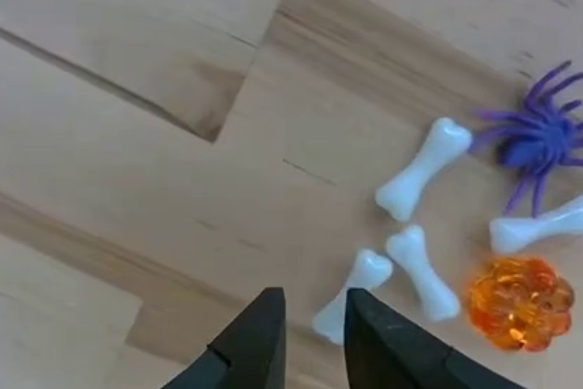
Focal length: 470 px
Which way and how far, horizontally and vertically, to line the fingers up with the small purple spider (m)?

The alignment correction needed for the small purple spider in the gripper's frame is 0.049 m to the right and 0.040 m up.

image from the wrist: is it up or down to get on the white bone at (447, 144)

To point right at the white bone at (447, 144), the image-frame shift for the gripper is up.

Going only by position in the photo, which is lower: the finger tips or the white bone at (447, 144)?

The finger tips are lower in the photo.

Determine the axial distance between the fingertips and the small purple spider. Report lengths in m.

In the pointing direction, the distance still to close between the jaws and the small purple spider is 0.010 m.

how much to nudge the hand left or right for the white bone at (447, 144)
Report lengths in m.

Compared with the fingertips, the white bone at (447, 144) sits off to the side by 0.028 m to the right.

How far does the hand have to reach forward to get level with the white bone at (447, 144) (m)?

Only counting the approach direction, the white bone at (447, 144) is forward of the fingertip plane by 0.010 m.

